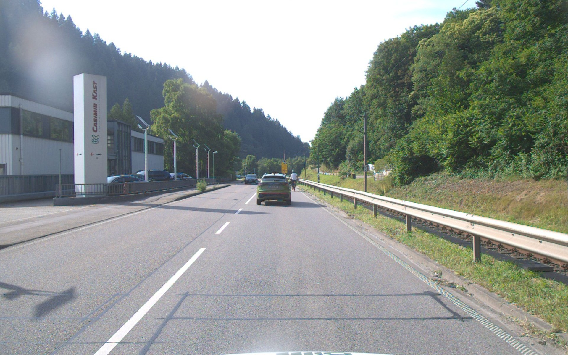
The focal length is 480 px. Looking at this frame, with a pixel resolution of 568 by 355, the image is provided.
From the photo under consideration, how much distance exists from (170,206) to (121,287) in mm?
16021

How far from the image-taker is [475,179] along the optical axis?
108 feet

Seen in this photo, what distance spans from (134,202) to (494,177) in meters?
22.3

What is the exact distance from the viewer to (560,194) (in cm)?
2097

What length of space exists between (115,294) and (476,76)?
3075cm

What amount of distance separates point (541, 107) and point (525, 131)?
5.23 feet

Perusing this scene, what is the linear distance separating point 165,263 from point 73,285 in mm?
1846

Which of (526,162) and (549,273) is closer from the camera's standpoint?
(549,273)

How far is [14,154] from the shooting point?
96.2 feet

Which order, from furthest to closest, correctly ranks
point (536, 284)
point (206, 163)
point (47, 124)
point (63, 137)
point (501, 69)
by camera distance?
1. point (206, 163)
2. point (63, 137)
3. point (47, 124)
4. point (501, 69)
5. point (536, 284)

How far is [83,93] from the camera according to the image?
23.7 metres

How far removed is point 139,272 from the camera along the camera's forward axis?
7370 millimetres

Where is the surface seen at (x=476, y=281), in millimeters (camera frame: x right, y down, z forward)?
(2558, 1388, 6518)

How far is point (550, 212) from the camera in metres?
20.1

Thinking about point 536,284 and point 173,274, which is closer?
point 536,284

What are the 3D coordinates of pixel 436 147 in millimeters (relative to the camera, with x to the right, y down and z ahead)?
(11833, -2061, 38159)

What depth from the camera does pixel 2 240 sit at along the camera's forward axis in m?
10.6

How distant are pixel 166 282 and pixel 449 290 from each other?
3849 mm

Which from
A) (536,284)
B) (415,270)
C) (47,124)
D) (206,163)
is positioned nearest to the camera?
(536,284)

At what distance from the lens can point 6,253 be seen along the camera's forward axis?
8.98m

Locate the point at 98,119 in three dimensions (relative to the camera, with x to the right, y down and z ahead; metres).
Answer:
(-9.64, -2.67, 24.16)

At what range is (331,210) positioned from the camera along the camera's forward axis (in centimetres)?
2003

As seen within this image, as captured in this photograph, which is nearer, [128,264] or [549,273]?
[549,273]
